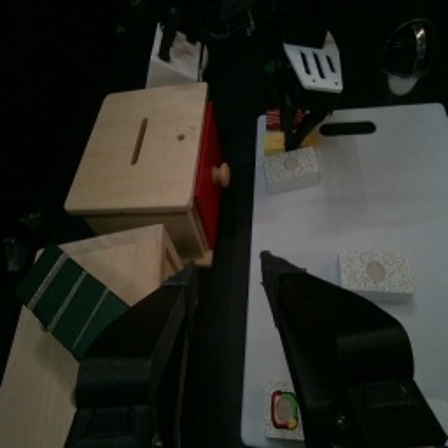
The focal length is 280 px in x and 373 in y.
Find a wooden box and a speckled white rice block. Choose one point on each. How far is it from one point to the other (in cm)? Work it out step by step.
Wooden box: at (151, 156), depth ≈ 30.1 cm
Speckled white rice block: at (375, 275), depth ≈ 28.7 cm
Difference in the image plane ≈ 25.8 cm
Depth difference = 30.1 - 28.7 = 1.4 cm
Total distance = √(difference in the image plane² + depth difference²) = √(25.8² + 1.4²) = 25.8 cm
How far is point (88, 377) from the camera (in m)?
0.069
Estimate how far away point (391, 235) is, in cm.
32.1
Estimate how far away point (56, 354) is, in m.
0.204
